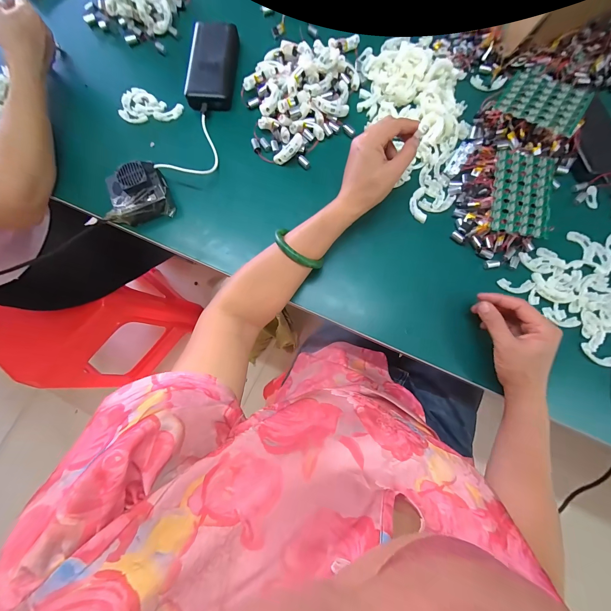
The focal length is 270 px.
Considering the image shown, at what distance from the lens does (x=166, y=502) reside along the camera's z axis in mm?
159

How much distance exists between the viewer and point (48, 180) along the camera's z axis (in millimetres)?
424

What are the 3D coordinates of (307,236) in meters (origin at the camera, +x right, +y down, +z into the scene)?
(0.003, -0.094, 0.361)

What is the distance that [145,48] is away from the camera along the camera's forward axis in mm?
492

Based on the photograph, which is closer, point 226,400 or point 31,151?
point 226,400

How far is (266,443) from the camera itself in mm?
214

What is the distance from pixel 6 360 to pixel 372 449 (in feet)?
2.819

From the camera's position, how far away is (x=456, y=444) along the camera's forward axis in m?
0.454

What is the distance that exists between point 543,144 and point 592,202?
0.125 meters

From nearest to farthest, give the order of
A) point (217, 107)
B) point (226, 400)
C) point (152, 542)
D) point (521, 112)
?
point (152, 542), point (226, 400), point (521, 112), point (217, 107)

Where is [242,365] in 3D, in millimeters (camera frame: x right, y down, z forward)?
(-76, 72, 320)

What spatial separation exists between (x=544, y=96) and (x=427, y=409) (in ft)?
1.716

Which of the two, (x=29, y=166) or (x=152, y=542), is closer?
(x=152, y=542)

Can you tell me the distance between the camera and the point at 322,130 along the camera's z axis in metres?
0.439

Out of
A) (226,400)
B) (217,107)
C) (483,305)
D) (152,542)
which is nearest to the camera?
(152,542)

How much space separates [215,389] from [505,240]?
0.444m

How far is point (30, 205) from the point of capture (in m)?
0.412

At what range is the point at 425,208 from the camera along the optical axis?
0.420 m

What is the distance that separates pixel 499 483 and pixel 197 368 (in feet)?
1.334

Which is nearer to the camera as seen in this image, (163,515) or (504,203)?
(163,515)

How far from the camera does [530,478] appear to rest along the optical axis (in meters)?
0.326

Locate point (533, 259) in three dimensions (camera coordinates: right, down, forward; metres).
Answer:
(0.344, -0.069, 0.404)

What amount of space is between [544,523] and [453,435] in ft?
0.493
